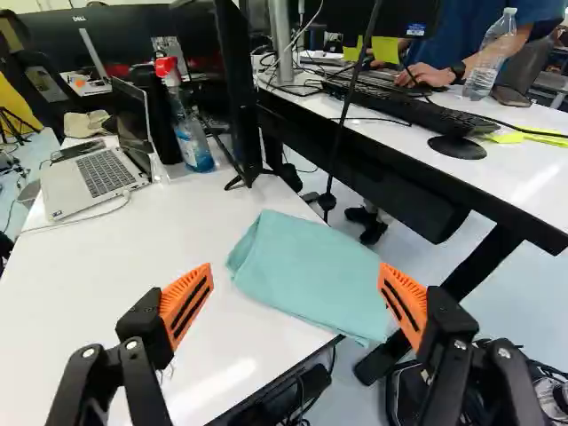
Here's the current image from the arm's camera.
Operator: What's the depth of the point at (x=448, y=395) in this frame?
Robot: approx. 81mm
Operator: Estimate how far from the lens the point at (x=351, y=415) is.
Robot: approx. 819mm
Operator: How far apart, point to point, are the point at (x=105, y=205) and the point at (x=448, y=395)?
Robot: approx. 668mm
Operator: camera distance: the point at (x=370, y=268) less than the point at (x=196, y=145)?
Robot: yep
